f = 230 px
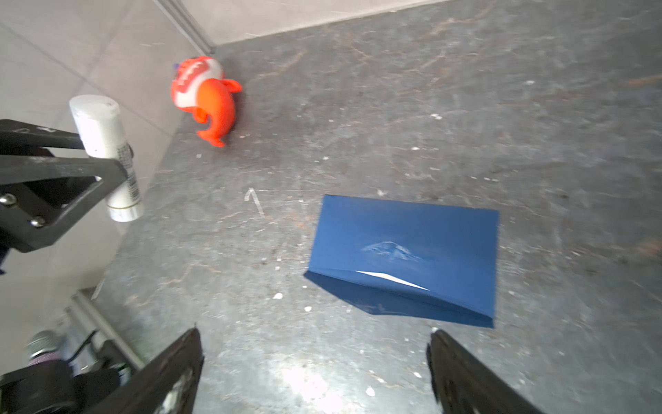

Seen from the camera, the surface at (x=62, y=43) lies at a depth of 49.4cm.
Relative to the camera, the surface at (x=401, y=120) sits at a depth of 35.1cm.
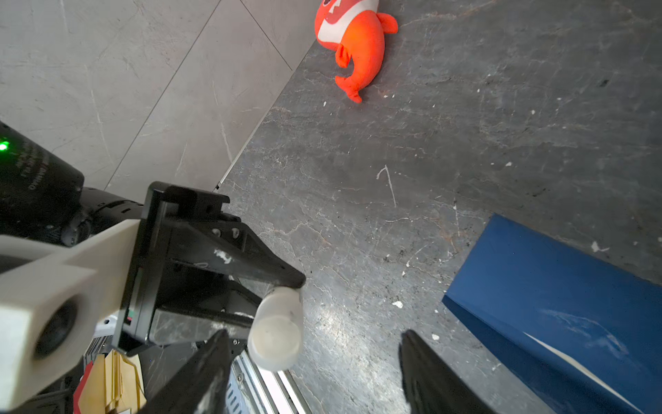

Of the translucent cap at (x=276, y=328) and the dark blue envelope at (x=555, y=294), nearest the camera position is the translucent cap.
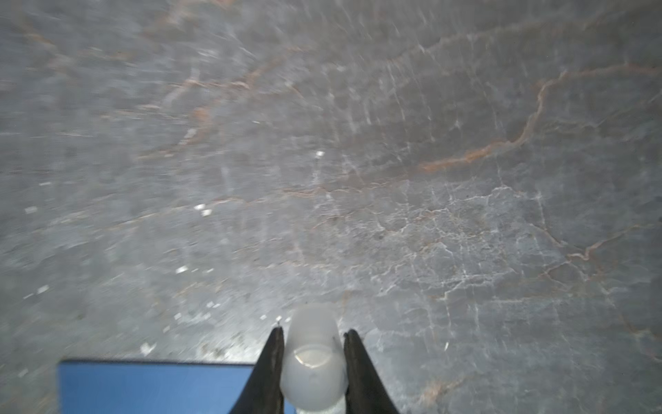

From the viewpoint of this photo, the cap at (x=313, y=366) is 7.8cm away.
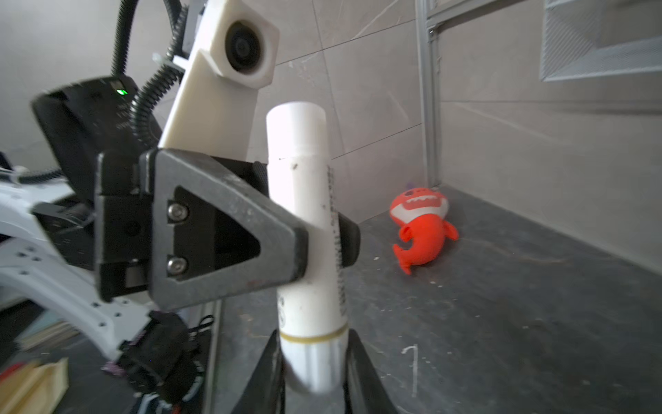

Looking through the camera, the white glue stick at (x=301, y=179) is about 7.6cm away.
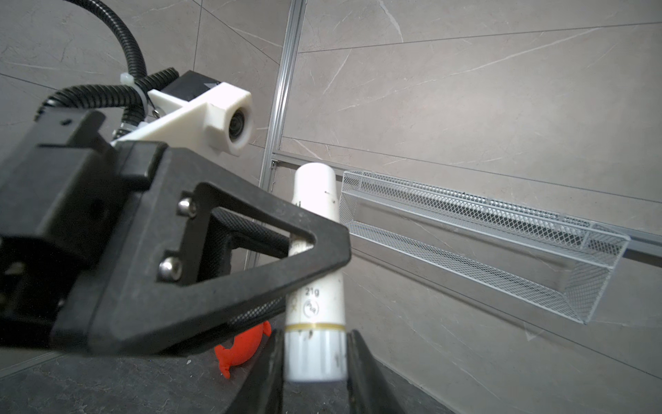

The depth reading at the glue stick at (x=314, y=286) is 9.0cm.
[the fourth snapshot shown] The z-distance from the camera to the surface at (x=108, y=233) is 9.7cm.
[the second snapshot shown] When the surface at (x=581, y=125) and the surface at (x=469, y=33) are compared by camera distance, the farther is the surface at (x=469, y=33).
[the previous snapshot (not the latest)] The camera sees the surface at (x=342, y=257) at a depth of 9.3cm.
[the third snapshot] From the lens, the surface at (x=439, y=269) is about 18.4cm away.
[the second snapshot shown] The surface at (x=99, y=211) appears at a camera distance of 17.2cm.
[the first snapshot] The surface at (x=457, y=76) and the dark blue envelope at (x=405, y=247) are 24.6cm apart.
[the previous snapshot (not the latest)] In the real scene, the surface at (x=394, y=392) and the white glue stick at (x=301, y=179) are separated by 36.5cm, point to point.
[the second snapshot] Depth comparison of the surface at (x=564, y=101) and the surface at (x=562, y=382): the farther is the surface at (x=564, y=101).
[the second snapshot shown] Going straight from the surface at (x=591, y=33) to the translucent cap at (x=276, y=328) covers 46.7cm.
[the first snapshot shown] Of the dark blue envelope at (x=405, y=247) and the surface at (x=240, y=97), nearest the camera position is the dark blue envelope at (x=405, y=247).
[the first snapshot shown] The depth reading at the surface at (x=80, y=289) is 59.0cm.
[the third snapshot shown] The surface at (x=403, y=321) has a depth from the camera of 18.8cm.
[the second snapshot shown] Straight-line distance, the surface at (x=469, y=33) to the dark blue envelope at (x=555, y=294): 36.0cm.
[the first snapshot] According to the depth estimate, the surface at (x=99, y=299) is 53.4cm from the camera.
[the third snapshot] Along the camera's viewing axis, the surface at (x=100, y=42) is 20.3cm out.
